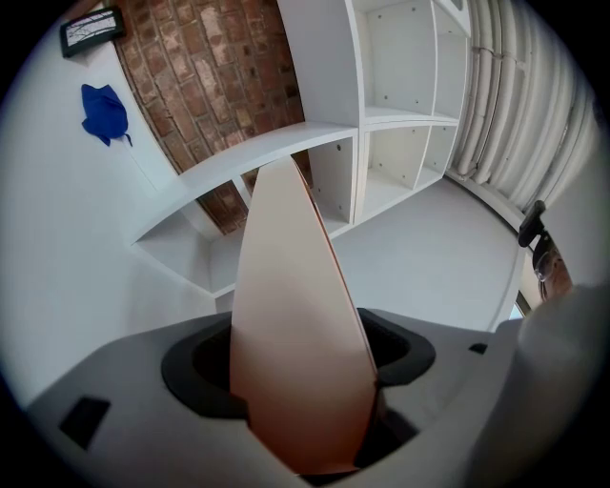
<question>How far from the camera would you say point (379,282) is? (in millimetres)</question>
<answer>613 millimetres</answer>
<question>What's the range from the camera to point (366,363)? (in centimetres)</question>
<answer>5.4 centimetres</answer>
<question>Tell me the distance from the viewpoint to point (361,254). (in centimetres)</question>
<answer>71.6 centimetres</answer>
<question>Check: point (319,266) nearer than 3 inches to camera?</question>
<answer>No</answer>
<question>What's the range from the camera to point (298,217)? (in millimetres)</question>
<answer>123 millimetres</answer>
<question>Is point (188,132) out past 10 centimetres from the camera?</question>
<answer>Yes</answer>
